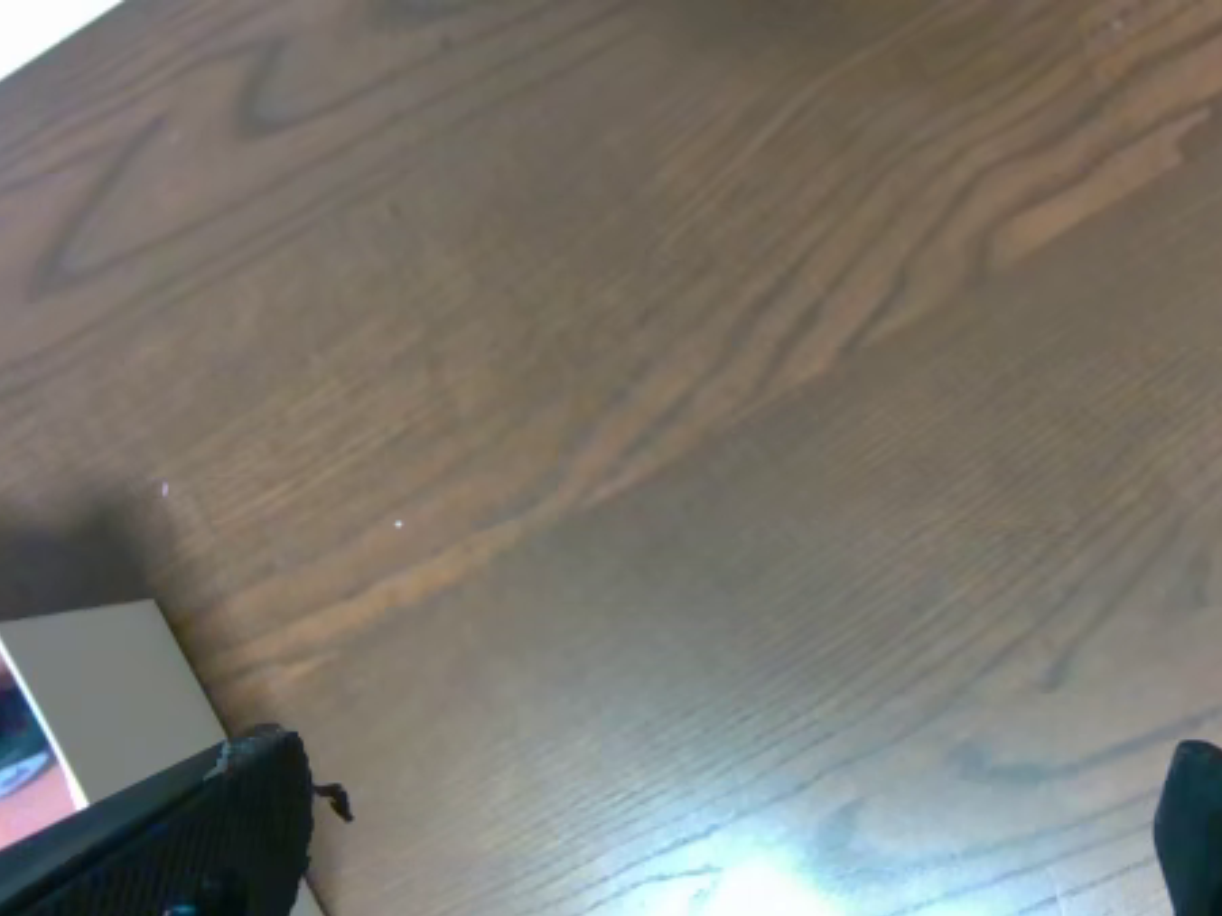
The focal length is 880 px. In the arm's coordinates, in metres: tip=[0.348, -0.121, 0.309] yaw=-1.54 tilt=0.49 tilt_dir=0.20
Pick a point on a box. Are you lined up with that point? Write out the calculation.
Box: pixel (96, 665)
Going straight down, the gripper lands at: (788, 596)
Offset right in the image: about -0.302 m
Offset up in the image: about -0.032 m
Image right, in the arm's axes = (cos(yaw), sin(yaw)) = (cos(-1.54), sin(-1.54)) = (0.031, -1.000)
Image up, in the arm's axes = (-sin(yaw), cos(yaw)) = (1.000, 0.031)
Move = offset right * image right + offset up * image up = -0.302 * (0.031, -1.000) + (-0.032) * (1.000, 0.031) = (-0.041, 0.301) m
Goal = tip + move = (0.348, -0.121) + (-0.041, 0.301) = (0.307, 0.180) m
Length of the move = sqrt((-0.041)^2 + 0.301^2) = 0.304 m
Lined up (within 0.02 m)? 0.304 >= 0.02, so no
